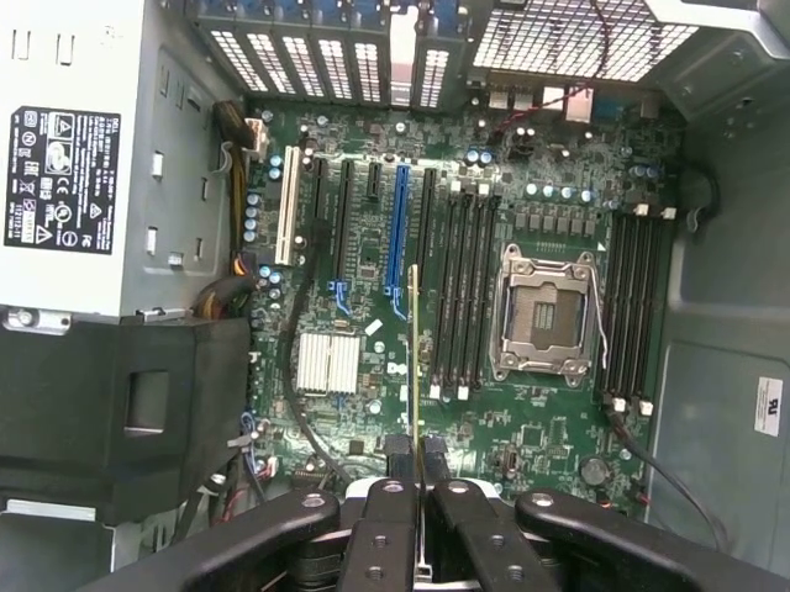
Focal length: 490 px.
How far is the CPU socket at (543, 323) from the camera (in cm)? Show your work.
Real size ~ 8.3 cm
Edge pixels: (539, 371), (549, 260)
Apparent size = sqrt((549 - 539)**2 + (371 - 260)**2) = 111 px
Distance = focal length * real size / apparent size = 490 * 8.3 / 111 = 36.6 cm
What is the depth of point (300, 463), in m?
0.372
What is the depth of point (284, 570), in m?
0.095
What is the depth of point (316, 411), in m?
0.370
